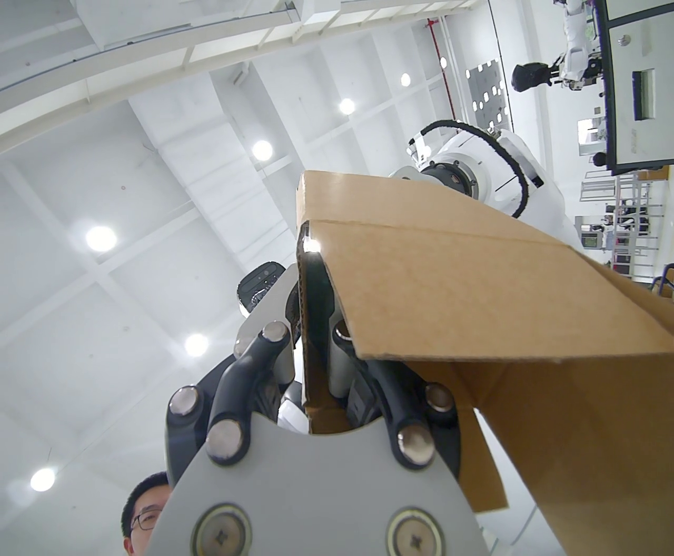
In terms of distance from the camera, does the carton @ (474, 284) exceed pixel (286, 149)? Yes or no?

no

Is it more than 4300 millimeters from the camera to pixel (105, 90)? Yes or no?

no

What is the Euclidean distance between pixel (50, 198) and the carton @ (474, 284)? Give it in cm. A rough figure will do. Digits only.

377

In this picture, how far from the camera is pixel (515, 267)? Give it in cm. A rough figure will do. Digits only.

9

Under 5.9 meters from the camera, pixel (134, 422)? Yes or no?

yes

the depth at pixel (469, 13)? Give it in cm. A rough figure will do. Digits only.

486

